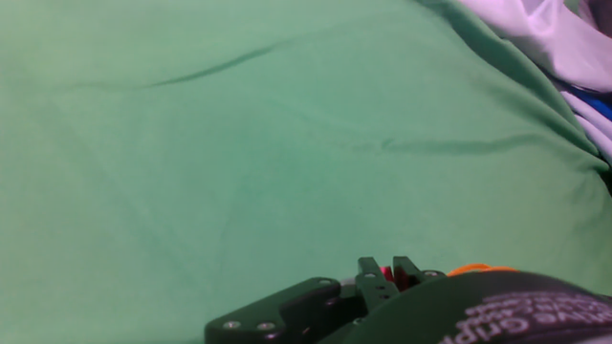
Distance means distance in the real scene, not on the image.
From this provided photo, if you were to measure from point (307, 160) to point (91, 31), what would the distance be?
0.456 ft

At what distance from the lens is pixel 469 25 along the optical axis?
44.7 cm

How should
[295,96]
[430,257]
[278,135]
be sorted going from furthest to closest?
[430,257], [295,96], [278,135]

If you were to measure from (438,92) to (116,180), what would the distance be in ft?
0.965

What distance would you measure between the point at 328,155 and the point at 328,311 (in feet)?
0.544

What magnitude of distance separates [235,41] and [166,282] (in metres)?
0.157

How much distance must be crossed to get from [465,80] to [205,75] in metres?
0.282

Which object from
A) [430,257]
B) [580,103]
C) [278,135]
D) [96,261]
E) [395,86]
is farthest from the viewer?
[580,103]

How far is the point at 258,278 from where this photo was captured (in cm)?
22.8

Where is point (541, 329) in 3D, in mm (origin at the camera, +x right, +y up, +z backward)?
(41, -28, -77)

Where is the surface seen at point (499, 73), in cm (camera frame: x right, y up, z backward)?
(20.6, 11.1, -47.8)

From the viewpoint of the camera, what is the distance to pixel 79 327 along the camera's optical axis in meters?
0.175

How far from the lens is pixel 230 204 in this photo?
0.234 metres

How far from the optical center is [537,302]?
0.086 m

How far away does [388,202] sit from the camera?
307 mm

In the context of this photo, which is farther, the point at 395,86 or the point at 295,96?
the point at 395,86

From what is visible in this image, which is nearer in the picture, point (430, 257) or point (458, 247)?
point (430, 257)

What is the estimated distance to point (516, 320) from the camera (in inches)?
3.16

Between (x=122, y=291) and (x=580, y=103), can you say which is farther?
(x=580, y=103)

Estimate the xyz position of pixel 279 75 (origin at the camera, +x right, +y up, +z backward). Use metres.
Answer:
(-0.022, 0.066, -0.290)

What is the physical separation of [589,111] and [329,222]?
1.482 feet

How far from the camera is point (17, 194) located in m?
0.179

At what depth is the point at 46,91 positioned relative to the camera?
7.90 inches
